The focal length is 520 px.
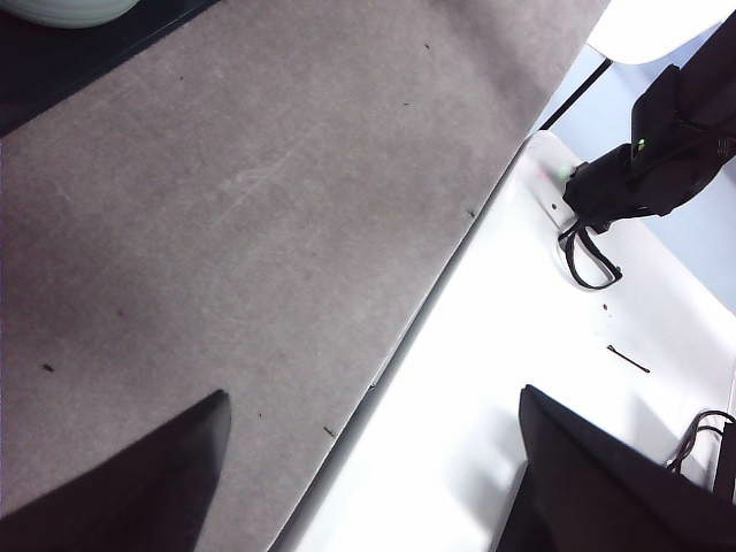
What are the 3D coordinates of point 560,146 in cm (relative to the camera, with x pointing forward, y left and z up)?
(52.9, -18.6, 13.1)

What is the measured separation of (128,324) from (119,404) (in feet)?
0.139

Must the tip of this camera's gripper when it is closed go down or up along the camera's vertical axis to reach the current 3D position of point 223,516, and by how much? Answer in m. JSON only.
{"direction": "down", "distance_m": 0.101}

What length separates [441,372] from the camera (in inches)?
15.02

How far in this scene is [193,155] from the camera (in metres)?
0.334

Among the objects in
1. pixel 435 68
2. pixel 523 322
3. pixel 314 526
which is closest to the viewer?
pixel 314 526

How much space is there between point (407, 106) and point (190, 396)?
0.288 metres

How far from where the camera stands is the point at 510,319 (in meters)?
0.429

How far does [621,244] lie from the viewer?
53.2cm

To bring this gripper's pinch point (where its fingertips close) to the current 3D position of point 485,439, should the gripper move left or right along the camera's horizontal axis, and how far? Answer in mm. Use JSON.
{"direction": "right", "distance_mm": 79}

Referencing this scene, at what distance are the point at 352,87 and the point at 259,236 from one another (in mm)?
155

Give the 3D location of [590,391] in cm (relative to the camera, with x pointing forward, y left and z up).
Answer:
(45.2, -18.4, -9.9)

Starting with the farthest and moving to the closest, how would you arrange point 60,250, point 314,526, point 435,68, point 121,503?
1. point 435,68
2. point 314,526
3. point 60,250
4. point 121,503

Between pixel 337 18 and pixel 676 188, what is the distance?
0.302m

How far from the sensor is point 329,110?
0.397 metres

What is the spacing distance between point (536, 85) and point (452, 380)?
0.331 meters

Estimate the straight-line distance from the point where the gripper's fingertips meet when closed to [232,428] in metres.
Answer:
0.204

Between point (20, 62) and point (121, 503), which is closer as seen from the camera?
point (121, 503)

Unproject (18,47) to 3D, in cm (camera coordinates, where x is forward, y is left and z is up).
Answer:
(29.6, 20.4, 13.1)

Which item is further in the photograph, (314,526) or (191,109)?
(191,109)

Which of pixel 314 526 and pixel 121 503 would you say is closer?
pixel 121 503

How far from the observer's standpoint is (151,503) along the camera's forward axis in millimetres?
87

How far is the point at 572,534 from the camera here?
3.77 inches

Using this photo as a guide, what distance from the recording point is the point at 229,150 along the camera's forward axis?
1.140 ft

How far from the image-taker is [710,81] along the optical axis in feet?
1.166

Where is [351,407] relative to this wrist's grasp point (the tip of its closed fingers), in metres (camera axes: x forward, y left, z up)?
(0.216, 0.017, -0.056)

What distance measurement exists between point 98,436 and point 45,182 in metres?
0.140
